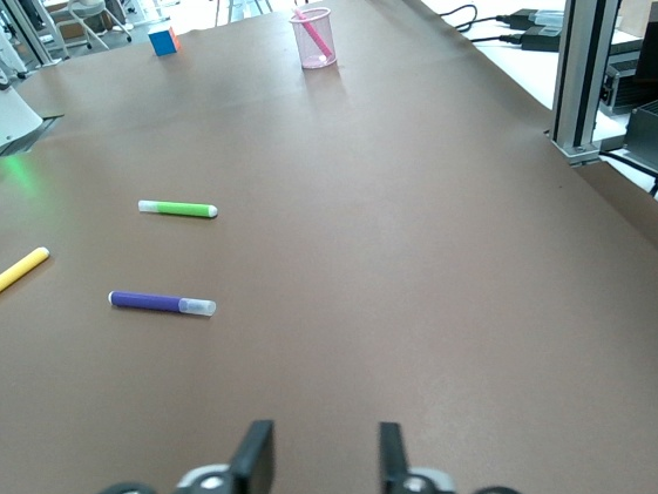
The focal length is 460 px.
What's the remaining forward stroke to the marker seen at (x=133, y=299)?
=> Roughly 32.5 centimeters.
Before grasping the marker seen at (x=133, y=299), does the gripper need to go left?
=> yep
